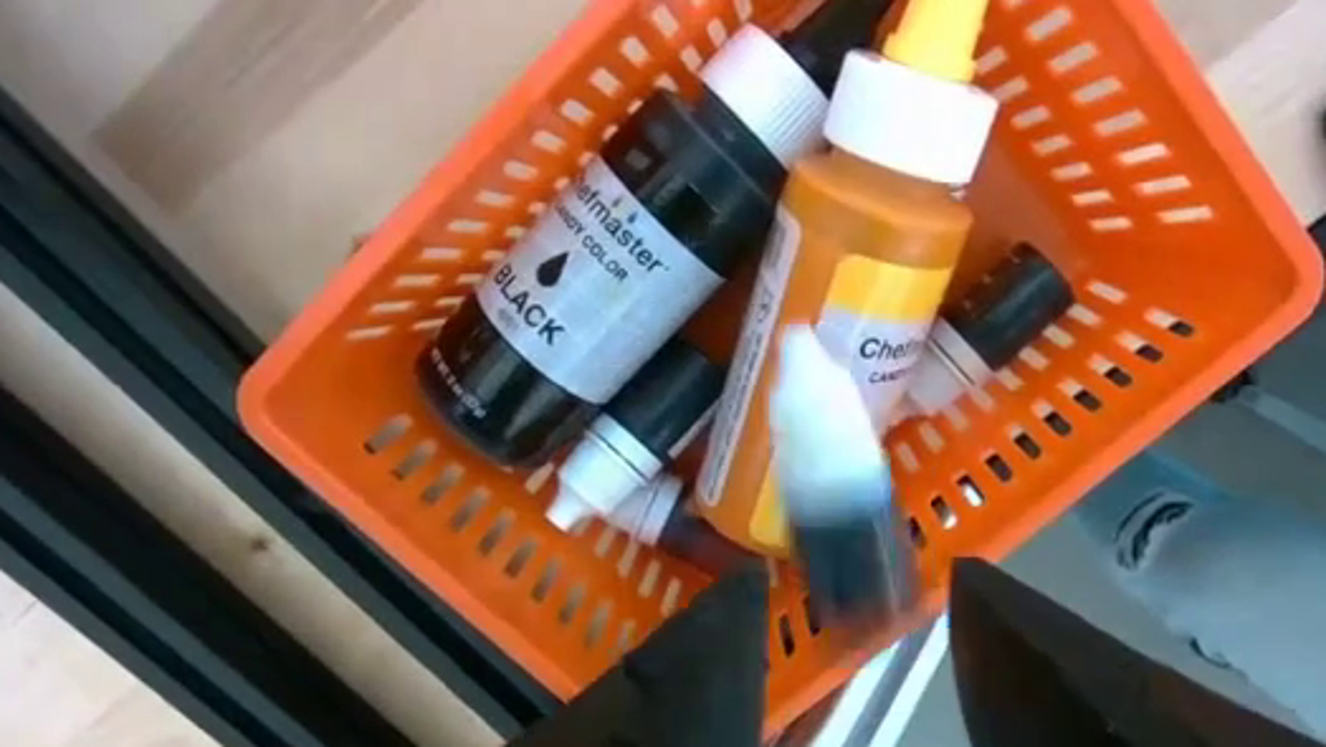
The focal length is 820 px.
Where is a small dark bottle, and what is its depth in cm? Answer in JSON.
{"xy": [654, 229], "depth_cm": 15.6}
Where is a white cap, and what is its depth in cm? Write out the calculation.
Pixel: (912, 120)
Endpoints: (833, 95), (984, 145)
Span in pixels = √((984 − 833)² + (145 − 95)²) = 159 px
Actual span ≈ 2.8 cm
Distance = focal length × actual span ÷ span in pixels = 820 × 2.8 ÷ 159 = 14.4 cm
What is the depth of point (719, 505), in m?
0.174
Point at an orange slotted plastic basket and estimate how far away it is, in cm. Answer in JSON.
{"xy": [1119, 181], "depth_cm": 16.7}
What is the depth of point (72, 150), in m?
0.191
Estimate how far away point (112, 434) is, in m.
0.218
